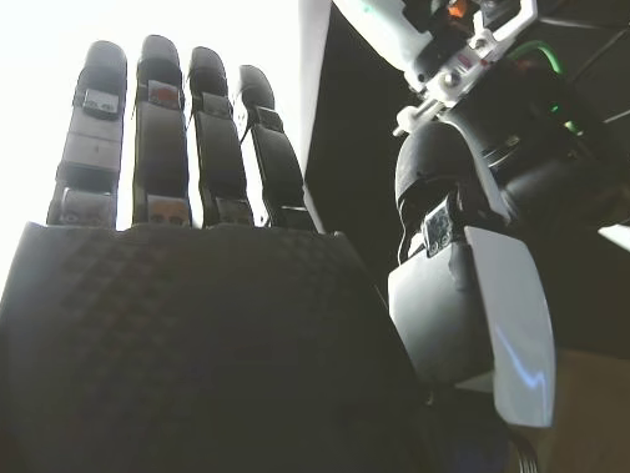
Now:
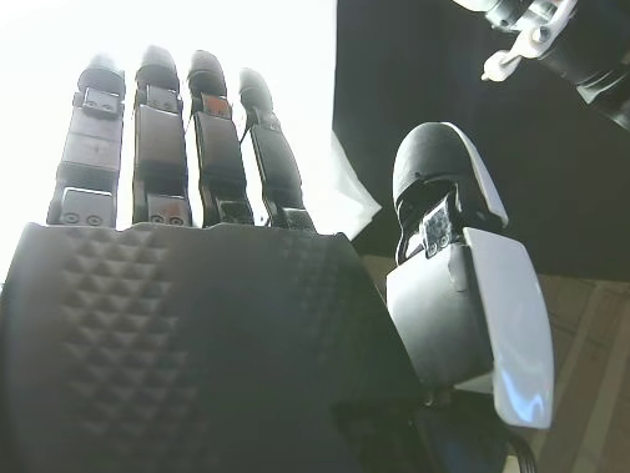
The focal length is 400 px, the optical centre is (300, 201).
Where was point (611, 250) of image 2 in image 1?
[552, 318]
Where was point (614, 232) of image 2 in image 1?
[555, 302]
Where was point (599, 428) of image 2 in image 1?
out of view
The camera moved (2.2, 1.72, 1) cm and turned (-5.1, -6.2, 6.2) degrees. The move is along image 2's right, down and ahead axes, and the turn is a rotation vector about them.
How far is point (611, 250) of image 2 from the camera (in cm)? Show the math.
Match in image 1: (552, 318)
Lens distortion: too large to triangulate
Estimated depth ≈ 81.6 cm
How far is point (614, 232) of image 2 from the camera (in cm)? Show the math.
Match in image 1: (555, 302)
Lens distortion: too large to triangulate
Estimated depth ≈ 79.8 cm
